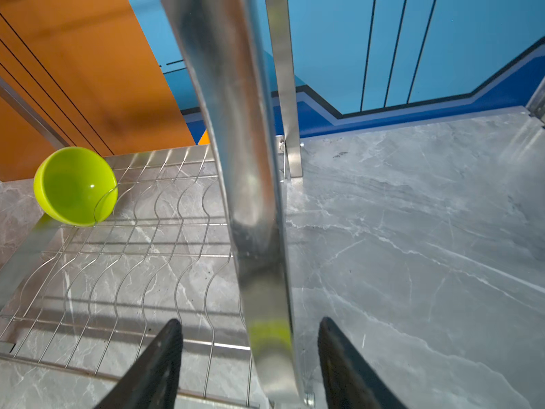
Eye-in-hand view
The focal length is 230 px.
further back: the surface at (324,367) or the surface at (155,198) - the surface at (155,198)
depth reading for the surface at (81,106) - 41 centimetres
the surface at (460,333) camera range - 23 centimetres
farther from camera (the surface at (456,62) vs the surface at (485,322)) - the surface at (456,62)
